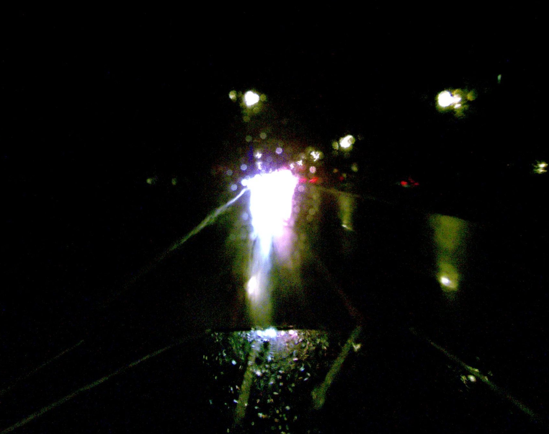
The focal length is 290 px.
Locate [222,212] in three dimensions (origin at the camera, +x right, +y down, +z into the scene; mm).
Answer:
(-2534, -259, 14144)

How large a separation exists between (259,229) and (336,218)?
361cm

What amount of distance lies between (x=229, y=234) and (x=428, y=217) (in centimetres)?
780

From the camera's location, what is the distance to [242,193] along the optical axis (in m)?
28.3

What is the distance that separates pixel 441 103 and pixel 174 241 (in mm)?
62934

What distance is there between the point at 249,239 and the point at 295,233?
1.53 meters

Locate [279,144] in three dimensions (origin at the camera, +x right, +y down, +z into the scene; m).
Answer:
(0.68, -10.55, 41.84)

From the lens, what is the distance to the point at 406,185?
38803 mm

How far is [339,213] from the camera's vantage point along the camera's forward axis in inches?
514

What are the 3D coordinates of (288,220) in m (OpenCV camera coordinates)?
(0.50, 0.11, 11.77)

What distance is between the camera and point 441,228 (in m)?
9.49

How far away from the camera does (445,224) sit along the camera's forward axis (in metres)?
10.2

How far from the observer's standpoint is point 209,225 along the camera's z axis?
1076cm

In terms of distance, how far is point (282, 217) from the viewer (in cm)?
1249

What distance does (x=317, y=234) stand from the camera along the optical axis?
879 cm

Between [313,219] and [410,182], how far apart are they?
30.6 meters

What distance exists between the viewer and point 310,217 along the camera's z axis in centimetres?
1224

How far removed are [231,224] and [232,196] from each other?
1183 centimetres
